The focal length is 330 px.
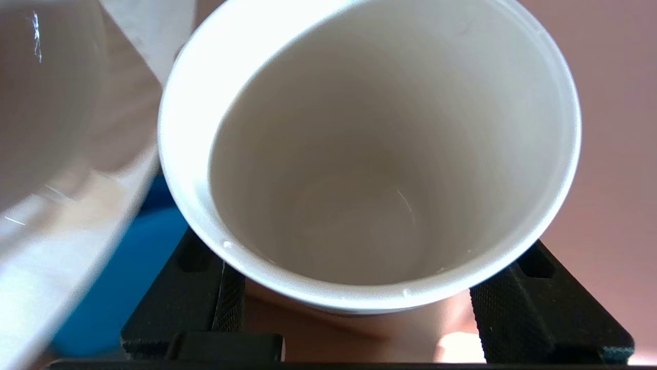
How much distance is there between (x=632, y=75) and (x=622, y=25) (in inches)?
1.73

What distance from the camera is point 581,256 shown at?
0.42 m

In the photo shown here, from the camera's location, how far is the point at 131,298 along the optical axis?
55.3cm

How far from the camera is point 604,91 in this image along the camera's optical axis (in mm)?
277

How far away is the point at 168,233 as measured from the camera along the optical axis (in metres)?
0.53

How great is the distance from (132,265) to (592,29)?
2.064ft

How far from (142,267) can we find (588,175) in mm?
623

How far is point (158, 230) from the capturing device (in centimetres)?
51.3

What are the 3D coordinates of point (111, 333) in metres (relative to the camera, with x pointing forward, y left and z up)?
(0.565, 0.380, -0.250)

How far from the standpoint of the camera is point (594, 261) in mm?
418

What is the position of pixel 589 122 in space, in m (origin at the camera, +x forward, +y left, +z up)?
(0.300, -0.237, 0.061)

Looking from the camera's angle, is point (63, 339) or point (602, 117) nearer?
point (602, 117)

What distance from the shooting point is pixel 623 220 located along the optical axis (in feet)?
1.17

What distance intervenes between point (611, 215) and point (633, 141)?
0.10 meters

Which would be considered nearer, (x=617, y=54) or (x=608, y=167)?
(x=617, y=54)

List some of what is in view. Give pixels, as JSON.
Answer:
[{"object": "cup", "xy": [369, 153]}]

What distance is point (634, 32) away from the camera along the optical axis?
242 millimetres
